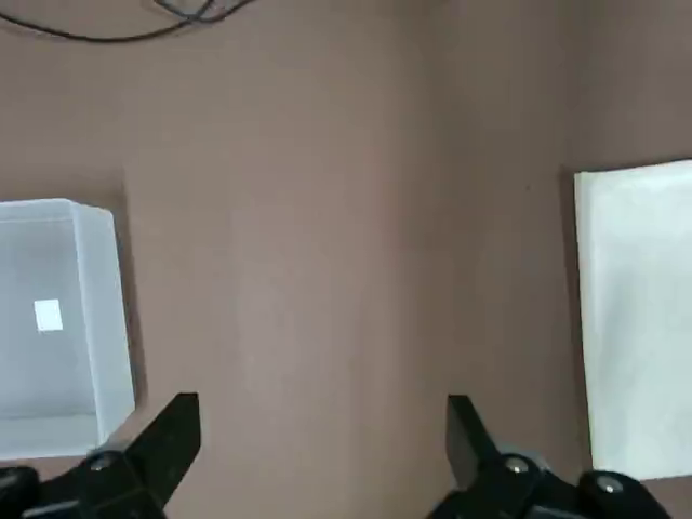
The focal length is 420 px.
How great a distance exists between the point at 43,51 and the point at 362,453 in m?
0.74

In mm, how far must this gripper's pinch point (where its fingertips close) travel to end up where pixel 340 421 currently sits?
504

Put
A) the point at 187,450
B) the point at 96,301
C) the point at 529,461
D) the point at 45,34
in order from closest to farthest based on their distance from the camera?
the point at 529,461 < the point at 187,450 < the point at 96,301 < the point at 45,34

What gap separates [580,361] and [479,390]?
15.6 cm

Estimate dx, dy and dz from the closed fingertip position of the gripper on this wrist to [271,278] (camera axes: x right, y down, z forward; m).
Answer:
(-0.102, -0.032, 0.456)

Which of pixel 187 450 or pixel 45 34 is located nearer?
pixel 187 450

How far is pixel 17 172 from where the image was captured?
0.60 metres

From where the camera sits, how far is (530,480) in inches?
3.57

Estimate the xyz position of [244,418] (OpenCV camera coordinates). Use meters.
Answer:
(-0.154, 0.230, 0.627)

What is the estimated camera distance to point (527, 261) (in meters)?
0.61

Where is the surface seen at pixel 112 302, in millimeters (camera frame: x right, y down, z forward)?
(-330, 52, 585)

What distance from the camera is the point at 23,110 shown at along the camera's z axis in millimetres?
597

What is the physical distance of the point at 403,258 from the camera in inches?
23.98

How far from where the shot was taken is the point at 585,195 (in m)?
0.59

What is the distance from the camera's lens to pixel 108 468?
3.73 inches

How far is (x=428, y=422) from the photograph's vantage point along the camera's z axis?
2.052ft

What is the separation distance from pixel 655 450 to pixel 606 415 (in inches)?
3.67

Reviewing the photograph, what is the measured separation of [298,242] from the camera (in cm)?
60.8

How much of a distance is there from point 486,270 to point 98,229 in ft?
1.78

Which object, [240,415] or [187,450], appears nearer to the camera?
[187,450]

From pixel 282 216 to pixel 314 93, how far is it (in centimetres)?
18.0

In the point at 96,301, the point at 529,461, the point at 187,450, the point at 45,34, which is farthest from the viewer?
the point at 45,34

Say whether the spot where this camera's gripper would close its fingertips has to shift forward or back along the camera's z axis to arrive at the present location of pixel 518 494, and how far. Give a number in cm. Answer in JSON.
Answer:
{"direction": "back", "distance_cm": 7.0}

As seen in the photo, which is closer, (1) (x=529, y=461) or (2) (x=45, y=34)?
(1) (x=529, y=461)

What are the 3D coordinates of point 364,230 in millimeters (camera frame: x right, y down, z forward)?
(25, -50, 607)

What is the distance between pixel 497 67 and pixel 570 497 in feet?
2.03

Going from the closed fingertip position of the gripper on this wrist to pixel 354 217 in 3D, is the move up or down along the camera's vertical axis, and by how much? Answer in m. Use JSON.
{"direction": "up", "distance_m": 0.119}
